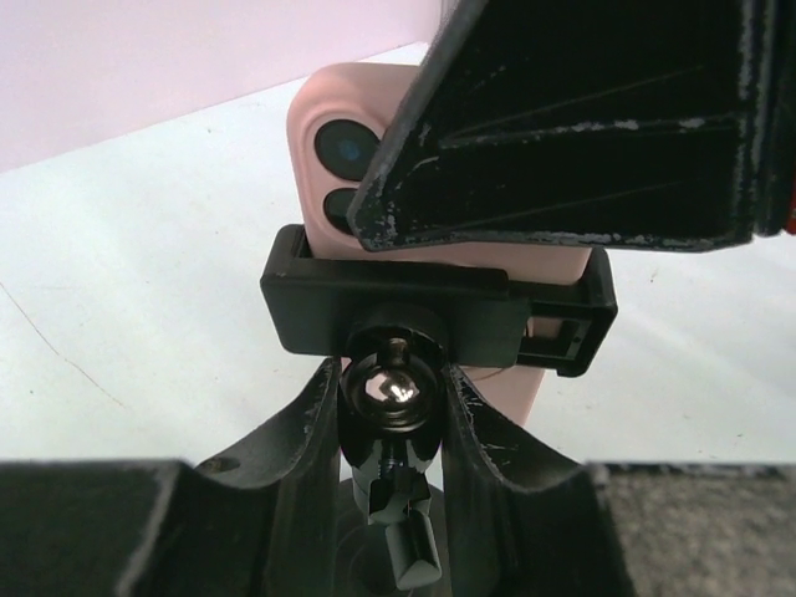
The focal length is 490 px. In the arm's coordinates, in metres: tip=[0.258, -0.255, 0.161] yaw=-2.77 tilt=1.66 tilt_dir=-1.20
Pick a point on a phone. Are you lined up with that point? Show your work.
Phone: pixel (343, 108)
Spot straight below the gripper: (396, 360)
Offset right in the image ~ -0.013 m
Offset up in the image ~ 0.013 m
Image right, in the arm's axes = (cos(yaw), sin(yaw)) = (cos(-2.77), sin(-2.77)) = (-0.932, -0.363)
Image up, in the arm's axes = (-sin(yaw), cos(yaw)) = (0.363, -0.932)
Move = offset right * image right + offset up * image up = -0.013 * (-0.932, -0.363) + 0.013 * (0.363, -0.932) = (0.017, -0.007) m
Goal = tip + move = (0.258, -0.255) + (0.017, -0.007) = (0.275, -0.262) m
Length of the move = sqrt(0.017**2 + (-0.007)**2) = 0.018 m
Lined up (within 0.02 m)? 0.018 < 0.02, so yes
